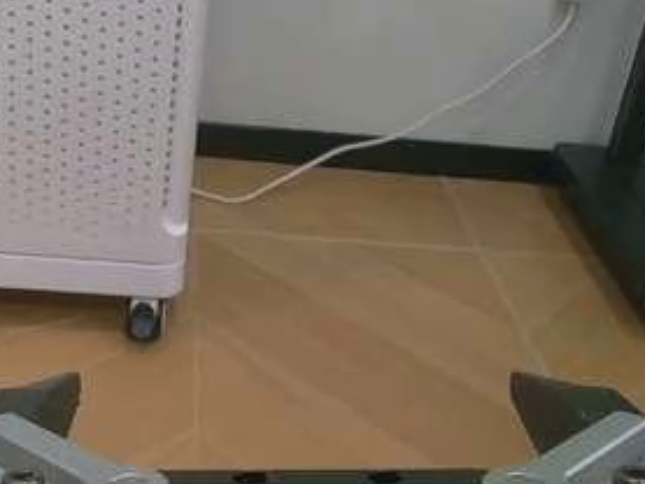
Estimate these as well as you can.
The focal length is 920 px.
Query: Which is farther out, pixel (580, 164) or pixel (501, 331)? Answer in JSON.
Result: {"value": "pixel (580, 164)"}
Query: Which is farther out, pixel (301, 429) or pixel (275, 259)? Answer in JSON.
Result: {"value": "pixel (275, 259)"}
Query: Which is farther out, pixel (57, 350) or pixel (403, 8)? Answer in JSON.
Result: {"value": "pixel (403, 8)"}
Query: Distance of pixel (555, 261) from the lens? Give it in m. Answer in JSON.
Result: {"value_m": 1.34}
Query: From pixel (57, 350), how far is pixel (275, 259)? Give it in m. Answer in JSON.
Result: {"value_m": 0.34}
